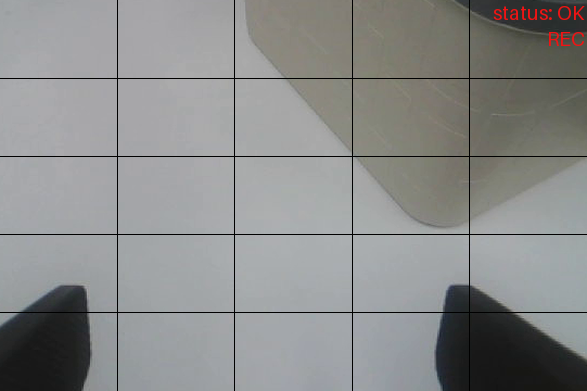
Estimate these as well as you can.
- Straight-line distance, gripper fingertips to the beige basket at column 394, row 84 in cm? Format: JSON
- {"answer_cm": 27.4}
